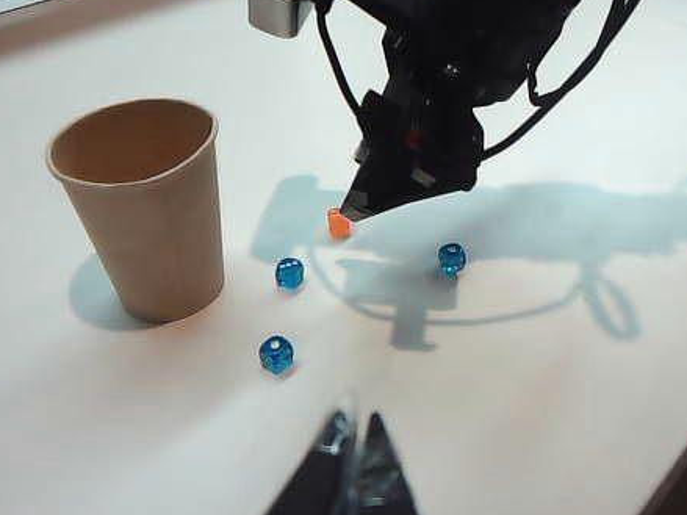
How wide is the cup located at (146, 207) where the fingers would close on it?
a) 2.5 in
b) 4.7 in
a
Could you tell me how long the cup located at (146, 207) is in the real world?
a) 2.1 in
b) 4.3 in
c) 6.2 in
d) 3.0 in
b
